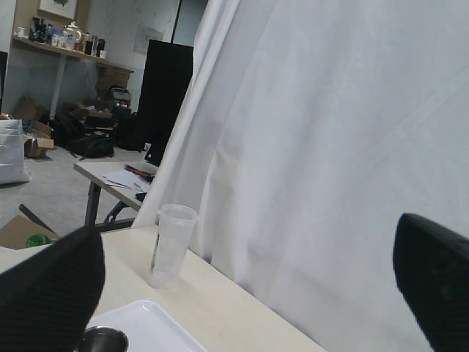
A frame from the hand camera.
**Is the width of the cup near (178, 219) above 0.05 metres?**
Yes

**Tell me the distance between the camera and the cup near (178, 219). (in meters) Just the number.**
0.785

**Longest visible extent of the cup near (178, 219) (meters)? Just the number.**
0.186

